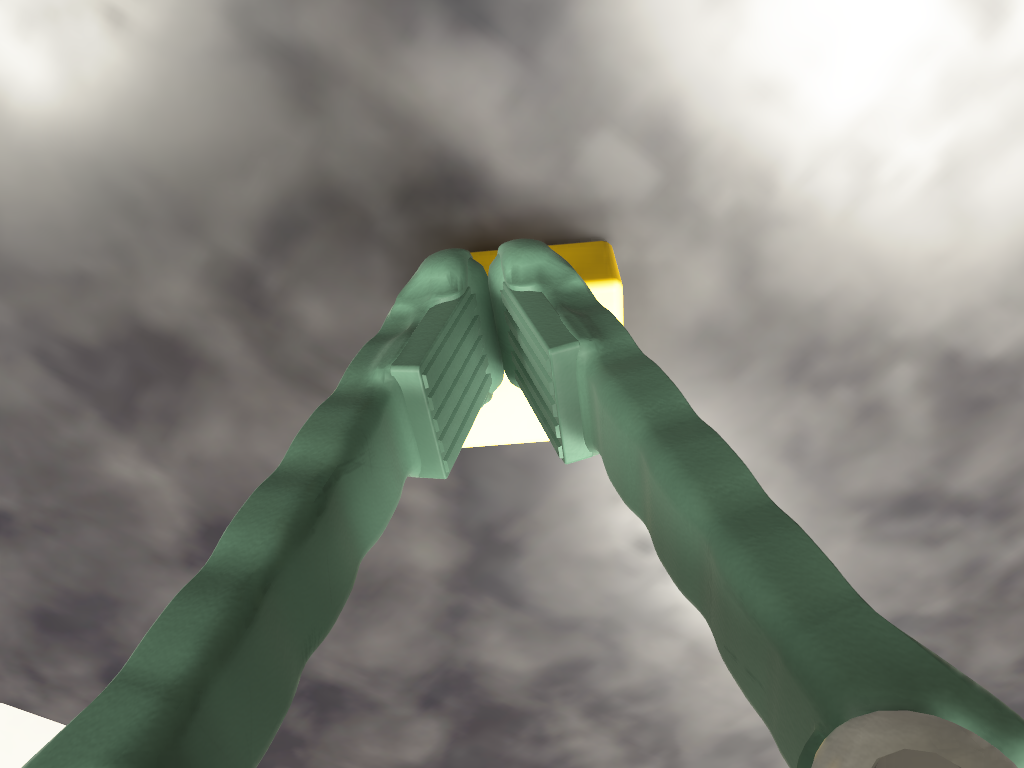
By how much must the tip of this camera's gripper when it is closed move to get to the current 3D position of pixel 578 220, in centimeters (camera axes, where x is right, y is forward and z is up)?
(2.2, 4.5, 2.9)

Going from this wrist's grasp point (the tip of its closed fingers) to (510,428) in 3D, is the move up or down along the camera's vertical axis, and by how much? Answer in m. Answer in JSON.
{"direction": "down", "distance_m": 0.029}

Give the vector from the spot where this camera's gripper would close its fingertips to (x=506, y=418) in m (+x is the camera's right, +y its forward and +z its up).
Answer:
(0.002, 0.048, -0.026)

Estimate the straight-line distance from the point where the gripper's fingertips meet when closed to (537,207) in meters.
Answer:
0.054

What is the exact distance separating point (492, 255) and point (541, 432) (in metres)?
0.051

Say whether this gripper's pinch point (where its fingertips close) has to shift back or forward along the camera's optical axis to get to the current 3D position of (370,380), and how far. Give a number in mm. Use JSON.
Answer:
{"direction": "back", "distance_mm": 38}

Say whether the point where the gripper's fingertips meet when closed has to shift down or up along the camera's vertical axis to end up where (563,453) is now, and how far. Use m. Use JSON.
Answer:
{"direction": "down", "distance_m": 0.029}

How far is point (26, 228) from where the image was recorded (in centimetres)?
22.1

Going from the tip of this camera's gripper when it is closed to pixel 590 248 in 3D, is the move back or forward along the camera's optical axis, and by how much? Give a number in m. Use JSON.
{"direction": "forward", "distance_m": 0.042}

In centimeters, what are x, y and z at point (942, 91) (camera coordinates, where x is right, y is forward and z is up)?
(10.9, 20.3, 7.4)

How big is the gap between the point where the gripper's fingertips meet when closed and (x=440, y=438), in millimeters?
42

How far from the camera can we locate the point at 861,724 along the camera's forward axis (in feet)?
0.233

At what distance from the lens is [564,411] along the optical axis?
5.56 inches

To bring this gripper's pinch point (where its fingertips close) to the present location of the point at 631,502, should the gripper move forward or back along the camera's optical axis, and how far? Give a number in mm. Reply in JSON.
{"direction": "back", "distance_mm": 48}

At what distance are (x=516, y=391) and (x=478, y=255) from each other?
1.53 inches

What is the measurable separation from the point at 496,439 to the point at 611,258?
6.0cm

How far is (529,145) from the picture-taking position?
0.688 ft

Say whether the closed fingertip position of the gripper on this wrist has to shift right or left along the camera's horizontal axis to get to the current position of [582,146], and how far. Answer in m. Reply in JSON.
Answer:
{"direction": "right", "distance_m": 0.022}

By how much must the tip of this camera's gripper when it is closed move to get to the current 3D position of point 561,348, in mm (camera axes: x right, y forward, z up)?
(12, -41, -10)

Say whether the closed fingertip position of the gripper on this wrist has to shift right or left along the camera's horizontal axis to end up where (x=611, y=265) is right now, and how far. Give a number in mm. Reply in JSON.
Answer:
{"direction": "right", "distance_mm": 29}
